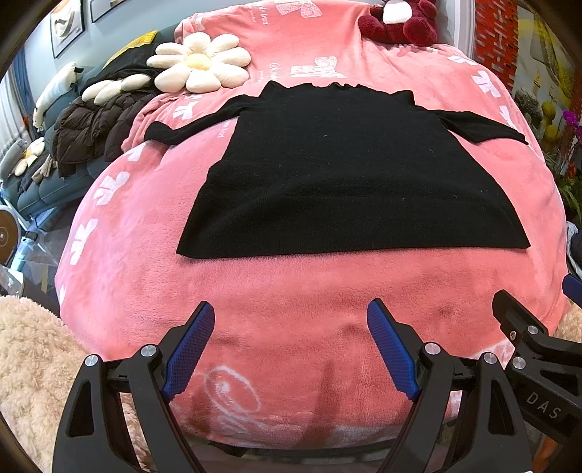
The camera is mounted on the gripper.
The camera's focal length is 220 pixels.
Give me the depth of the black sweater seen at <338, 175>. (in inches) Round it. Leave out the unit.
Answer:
8
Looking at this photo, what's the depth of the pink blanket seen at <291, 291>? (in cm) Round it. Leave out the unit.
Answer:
17
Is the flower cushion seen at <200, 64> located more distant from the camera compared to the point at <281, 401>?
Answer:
Yes
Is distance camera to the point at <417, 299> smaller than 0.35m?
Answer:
Yes
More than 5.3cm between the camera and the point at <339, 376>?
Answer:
Yes
